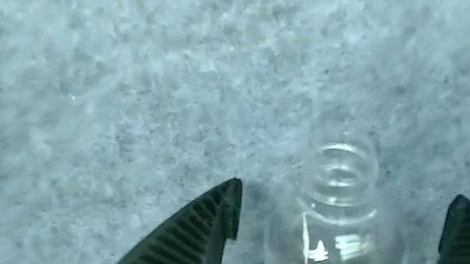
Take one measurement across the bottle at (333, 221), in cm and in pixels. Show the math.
True span ≈ 4.4 cm
Edges: (270, 219), (401, 224)
Apparent span = sqrt((401 - 270)^2 + (224 - 219)^2) = 131 px
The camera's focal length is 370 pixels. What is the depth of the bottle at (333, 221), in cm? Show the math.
Depth = focal length * true span / apparent span = 370 * 4.4 / 131 = 12.4 cm
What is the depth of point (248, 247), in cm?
13.3
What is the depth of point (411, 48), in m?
0.106
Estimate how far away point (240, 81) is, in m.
0.110
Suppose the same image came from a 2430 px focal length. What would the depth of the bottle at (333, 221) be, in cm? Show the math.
Depth = focal length * true span / apparent span = 2430 * 4.4 / 131 = 81.6 cm
